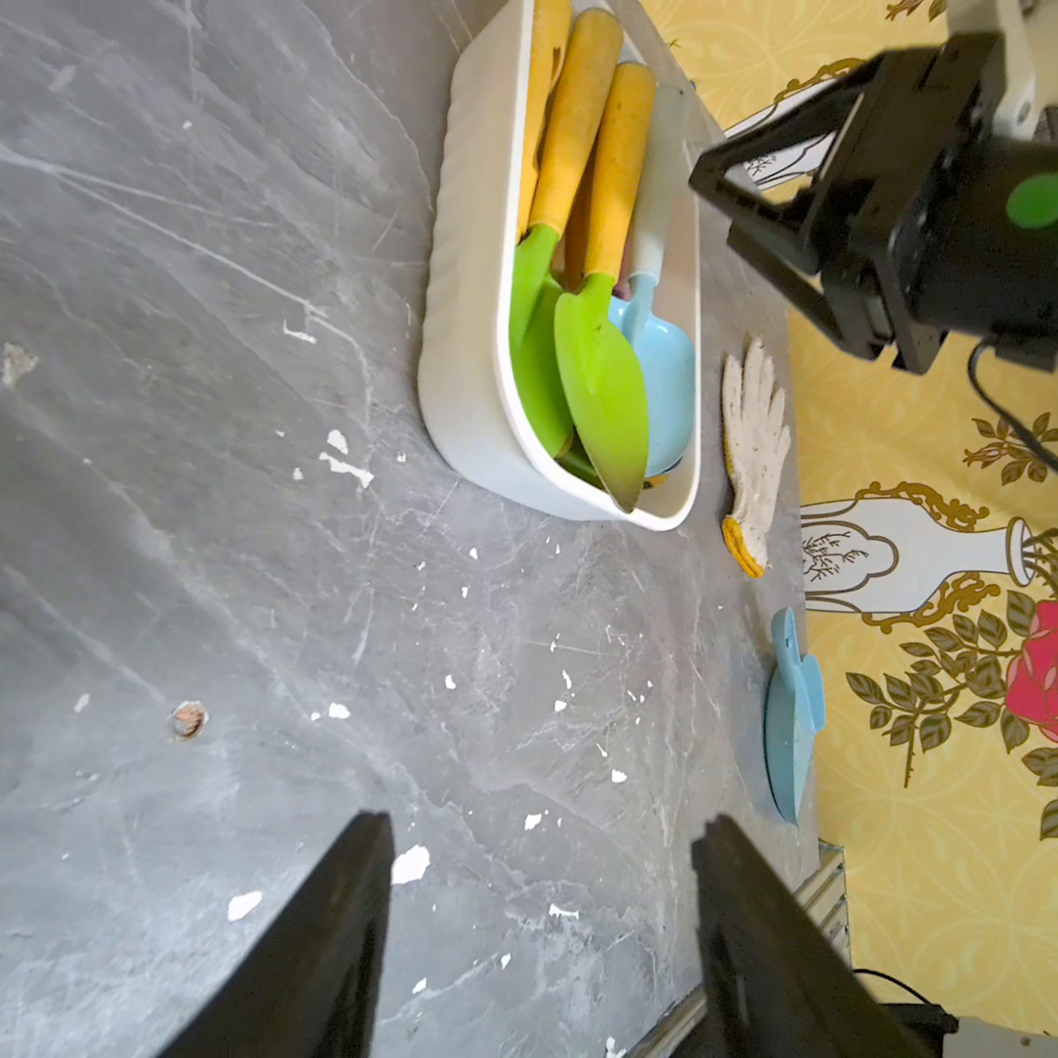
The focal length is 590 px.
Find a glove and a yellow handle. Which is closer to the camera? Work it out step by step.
Glove: at (754, 402), depth: about 57.8 cm
Yellow handle: at (619, 156), depth: about 28.7 cm
Depths: 28.7 < 57.8
Closer: yellow handle
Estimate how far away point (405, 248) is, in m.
0.27
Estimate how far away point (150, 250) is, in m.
0.18
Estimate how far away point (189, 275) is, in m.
0.19
